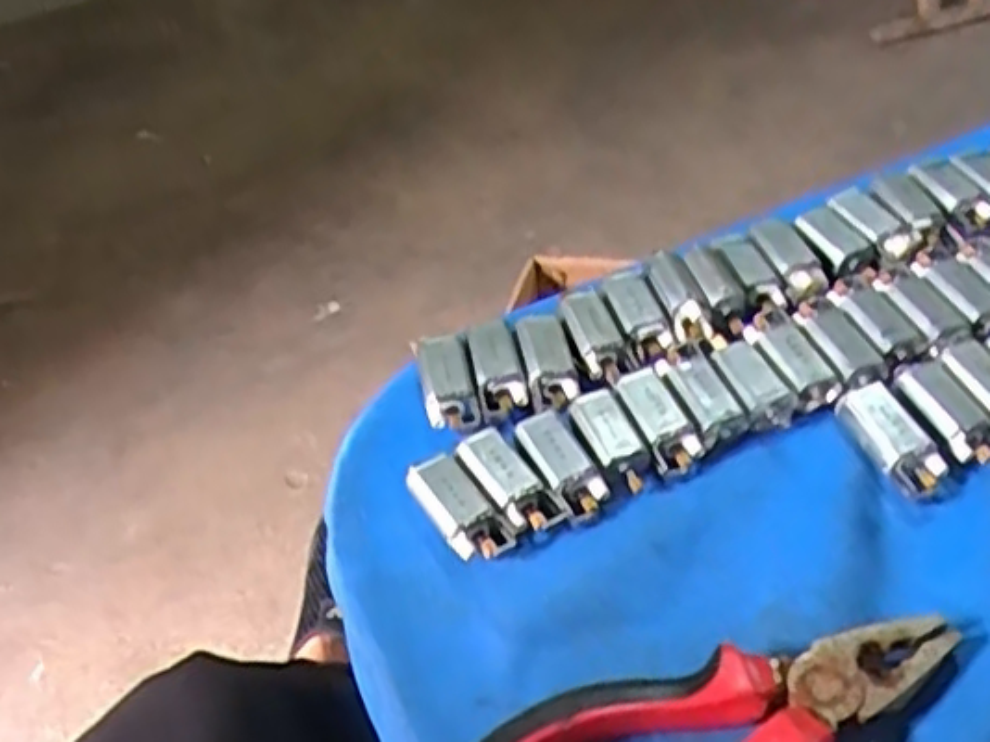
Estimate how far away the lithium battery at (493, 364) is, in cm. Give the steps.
Edge pixels: (489, 322), (509, 418)
Real size: about 3.9 cm
Size in the image = sqrt((509 - 489)^2 + (418 - 322)^2) = 98 px
Focal length: about 1060 px
Distance = focal length * real size / size in the image = 1060 * 3.9 / 98 = 42.2 cm
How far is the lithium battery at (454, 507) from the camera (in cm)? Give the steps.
Edge pixels: (420, 463), (497, 557)
Real size: about 4.3 cm
Size in the image = sqrt((497 - 420)^2 + (557 - 463)^2) = 122 px
Distance = focal length * real size / size in the image = 1060 * 4.3 / 122 = 37.4 cm
